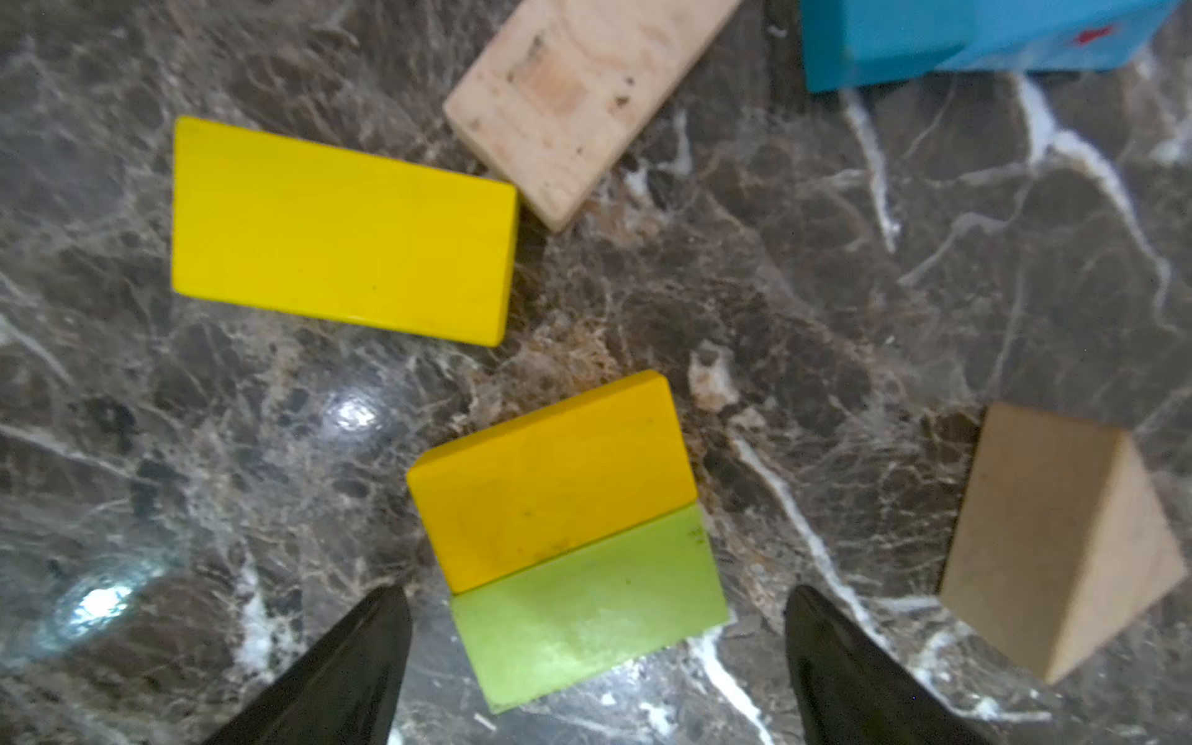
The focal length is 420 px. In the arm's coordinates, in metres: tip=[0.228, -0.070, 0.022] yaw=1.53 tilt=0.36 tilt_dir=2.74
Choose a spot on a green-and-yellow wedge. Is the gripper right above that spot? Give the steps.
Green-and-yellow wedge: pixel (567, 548)
Spot straight below the gripper: (590, 604)
Error right in the picture ≈ -0.006 m
Error up in the picture ≈ 0.013 m
Picture right, in the arm's axes = (cos(yaw), sin(yaw)) = (cos(1.53), sin(1.53)) = (0.041, 0.999)
Picture up, in the arm's axes = (-sin(yaw), cos(yaw)) = (-0.999, 0.041)
Move = error right × picture right + error up × picture up = -0.006 × (0.041, 0.999) + 0.013 × (-0.999, 0.041) = (-0.013, -0.005) m
Target = tip + move = (0.228, -0.070) + (-0.013, -0.005) = (0.215, -0.075) m
Length of the move = √((-0.013)² + (-0.005)²) = 0.014 m
Lined up (within 0.02 m)? 0.014 < 0.02, so yes
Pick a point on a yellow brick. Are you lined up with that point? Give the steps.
Yellow brick: pixel (342, 231)
Spot straight below the gripper: (590, 604)
Error right in the picture ≈ -0.047 m
Error up in the picture ≈ 0.077 m
Picture right, in the arm's axes = (cos(yaw), sin(yaw)) = (cos(1.53), sin(1.53)) = (0.041, 0.999)
Picture up, in the arm's axes = (-sin(yaw), cos(yaw)) = (-0.999, 0.041)
Move = error right × picture right + error up × picture up = -0.047 × (0.041, 0.999) + 0.077 × (-0.999, 0.041) = (-0.079, -0.044) m
Target = tip + move = (0.228, -0.070) + (-0.079, -0.044) = (0.149, -0.114) m
Length of the move = √((-0.079)² + (-0.044)²) = 0.090 m
Lined up (within 0.02 m)? 0.090 ≥ 0.02, so no
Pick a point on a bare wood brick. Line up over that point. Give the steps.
Bare wood brick: pixel (575, 90)
Spot straight below the gripper: (590, 604)
Error right in the picture ≈ -0.003 m
Error up in the picture ≈ 0.102 m
Picture right, in the arm's axes = (cos(yaw), sin(yaw)) = (cos(1.53), sin(1.53)) = (0.041, 0.999)
Picture up, in the arm's axes = (-sin(yaw), cos(yaw)) = (-0.999, 0.041)
Move = error right × picture right + error up × picture up = -0.003 × (0.041, 0.999) + 0.102 × (-0.999, 0.041) = (-0.102, 0.001) m
Target = tip + move = (0.228, -0.070) + (-0.102, 0.001) = (0.126, -0.069) m
Length of the move = √((-0.102)² + 0.001²) = 0.102 m
Lined up to begin with (within 0.02 m)? 0.102 ≥ 0.02, so no
